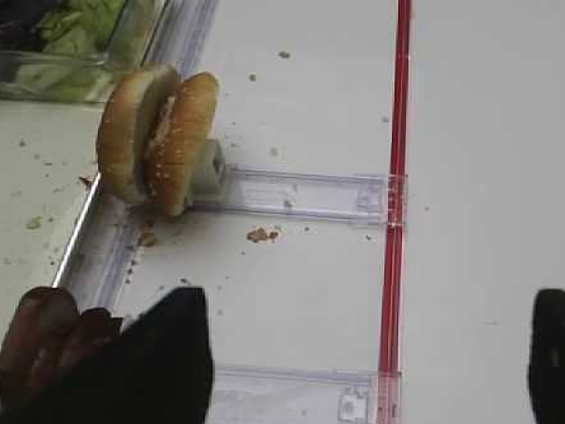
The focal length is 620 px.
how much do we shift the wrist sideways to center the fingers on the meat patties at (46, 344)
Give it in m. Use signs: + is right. -0.146
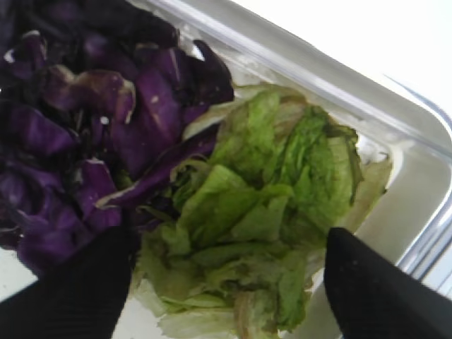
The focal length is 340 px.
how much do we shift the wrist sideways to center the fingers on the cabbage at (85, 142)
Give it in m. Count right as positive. -0.059
